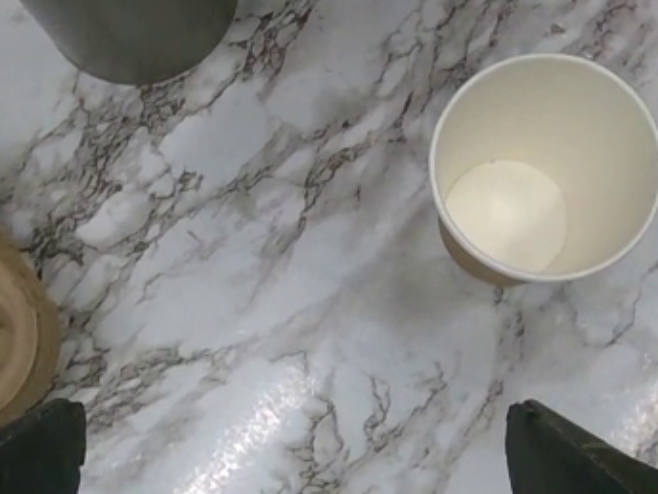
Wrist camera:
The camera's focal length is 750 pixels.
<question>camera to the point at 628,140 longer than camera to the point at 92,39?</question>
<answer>no</answer>
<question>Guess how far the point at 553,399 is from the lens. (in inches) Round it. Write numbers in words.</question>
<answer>fourteen inches</answer>
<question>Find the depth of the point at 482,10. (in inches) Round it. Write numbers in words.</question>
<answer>sixteen inches</answer>
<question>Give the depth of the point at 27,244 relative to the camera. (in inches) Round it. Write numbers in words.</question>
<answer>fifteen inches</answer>
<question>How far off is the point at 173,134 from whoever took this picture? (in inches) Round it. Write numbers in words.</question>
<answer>fifteen inches</answer>
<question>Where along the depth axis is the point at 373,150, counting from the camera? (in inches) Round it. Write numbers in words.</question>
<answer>fifteen inches</answer>
